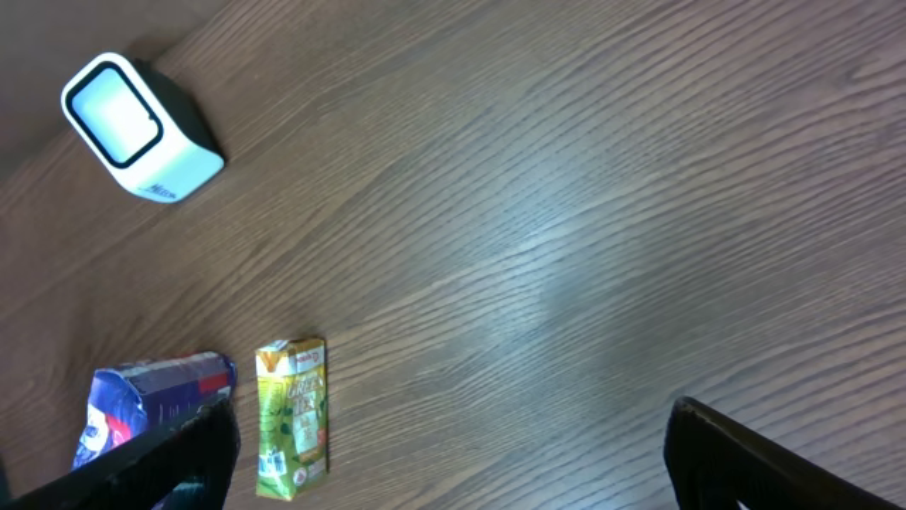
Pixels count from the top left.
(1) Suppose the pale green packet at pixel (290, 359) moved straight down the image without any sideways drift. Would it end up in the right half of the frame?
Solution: no
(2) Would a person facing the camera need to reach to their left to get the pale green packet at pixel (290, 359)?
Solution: no
